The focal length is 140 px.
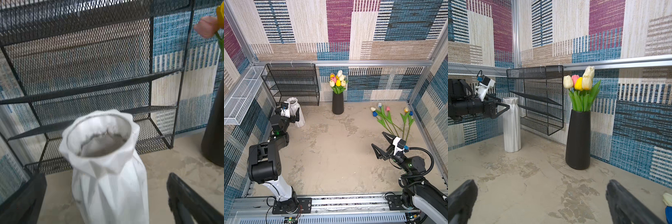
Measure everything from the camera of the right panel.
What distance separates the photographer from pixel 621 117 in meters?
0.595

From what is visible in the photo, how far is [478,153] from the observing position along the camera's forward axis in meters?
0.597

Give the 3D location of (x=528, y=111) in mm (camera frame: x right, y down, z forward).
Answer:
(-219, -2, 900)

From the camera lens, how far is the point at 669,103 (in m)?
0.502

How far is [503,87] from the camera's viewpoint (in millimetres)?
867

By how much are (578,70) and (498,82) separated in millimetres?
509

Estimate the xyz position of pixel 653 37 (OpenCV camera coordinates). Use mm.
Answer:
(301, -227, 493)

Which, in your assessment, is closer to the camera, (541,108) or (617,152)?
(617,152)

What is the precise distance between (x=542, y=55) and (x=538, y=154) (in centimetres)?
51.8

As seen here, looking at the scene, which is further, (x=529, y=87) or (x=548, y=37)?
(x=529, y=87)

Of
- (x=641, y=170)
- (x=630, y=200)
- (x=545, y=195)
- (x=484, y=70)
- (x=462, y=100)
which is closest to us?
(x=630, y=200)

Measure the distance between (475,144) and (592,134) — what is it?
615mm

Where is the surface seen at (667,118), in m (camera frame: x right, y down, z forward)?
(0.353, 0.020, 0.510)

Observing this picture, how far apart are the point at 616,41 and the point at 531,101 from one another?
0.543 metres

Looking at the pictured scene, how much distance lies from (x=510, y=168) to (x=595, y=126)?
1.352ft

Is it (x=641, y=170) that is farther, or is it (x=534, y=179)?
(x=641, y=170)

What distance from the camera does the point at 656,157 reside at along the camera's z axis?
54.2cm

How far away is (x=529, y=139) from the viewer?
0.784m

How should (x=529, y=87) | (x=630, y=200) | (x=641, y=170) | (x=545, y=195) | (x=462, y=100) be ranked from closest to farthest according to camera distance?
(x=630, y=200), (x=545, y=195), (x=462, y=100), (x=641, y=170), (x=529, y=87)

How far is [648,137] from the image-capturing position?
549 millimetres

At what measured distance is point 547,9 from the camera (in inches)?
27.72

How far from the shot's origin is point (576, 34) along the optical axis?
0.638 m

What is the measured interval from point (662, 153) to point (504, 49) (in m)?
0.930
